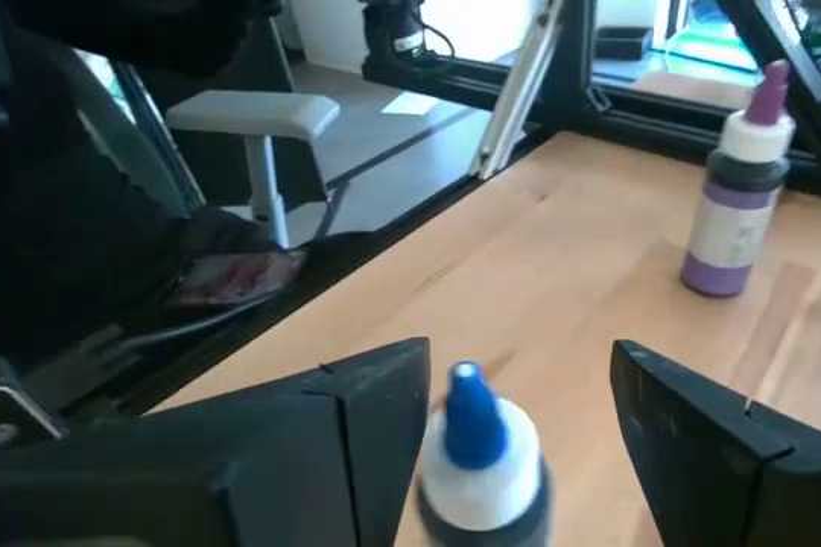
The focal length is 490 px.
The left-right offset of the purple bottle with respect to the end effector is 11.1 cm right.
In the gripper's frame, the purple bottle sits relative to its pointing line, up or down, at 0.3 cm up.
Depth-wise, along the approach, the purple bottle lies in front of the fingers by 13.7 cm.
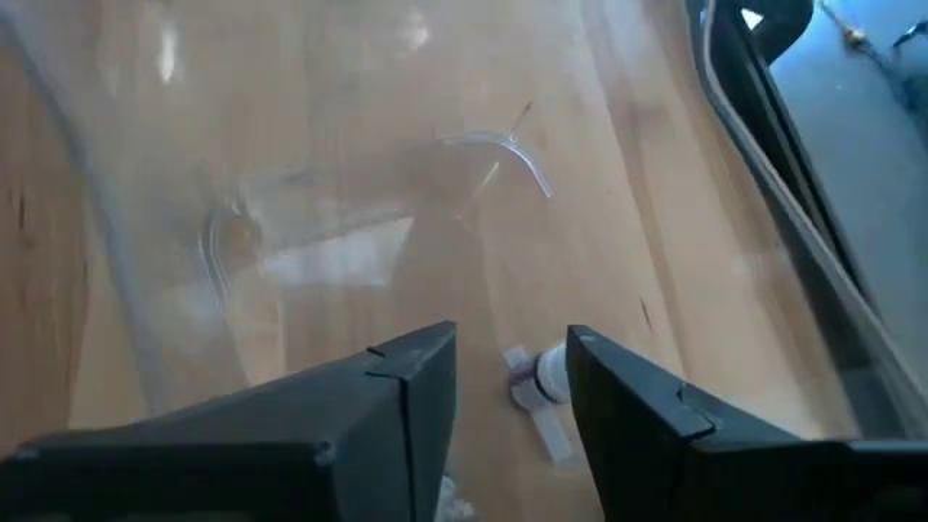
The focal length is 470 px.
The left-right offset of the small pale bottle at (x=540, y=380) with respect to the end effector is 1.4 cm right.
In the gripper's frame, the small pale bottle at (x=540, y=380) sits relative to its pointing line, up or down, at 4.6 cm down.
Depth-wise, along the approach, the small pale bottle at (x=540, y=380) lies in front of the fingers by 5.0 cm.
